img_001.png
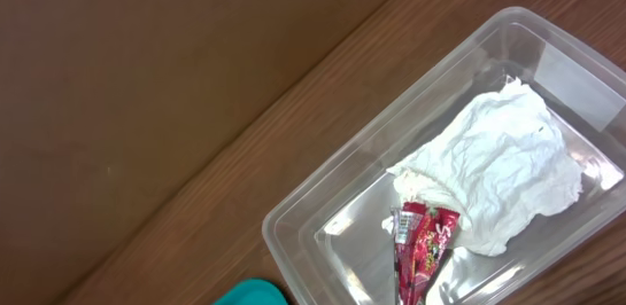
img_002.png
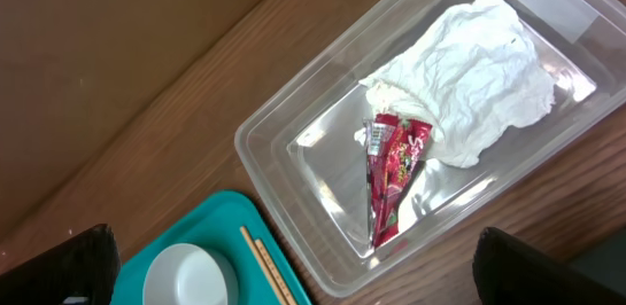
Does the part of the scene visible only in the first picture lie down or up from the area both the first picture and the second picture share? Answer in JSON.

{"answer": "up"}

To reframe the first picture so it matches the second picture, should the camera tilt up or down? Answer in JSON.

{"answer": "down"}

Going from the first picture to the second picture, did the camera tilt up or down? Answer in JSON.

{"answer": "down"}

